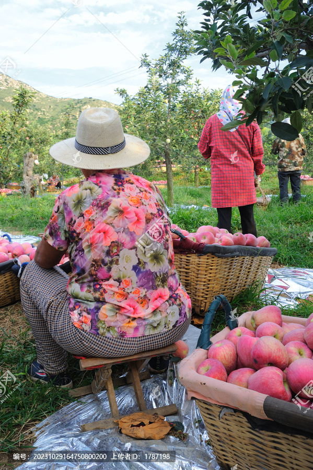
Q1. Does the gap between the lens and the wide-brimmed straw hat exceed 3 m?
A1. No.

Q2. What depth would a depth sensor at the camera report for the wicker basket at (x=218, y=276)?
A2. About 2.11 m.

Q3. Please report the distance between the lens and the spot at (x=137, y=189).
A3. About 1.55 m.

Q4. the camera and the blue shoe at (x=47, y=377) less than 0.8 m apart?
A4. No.

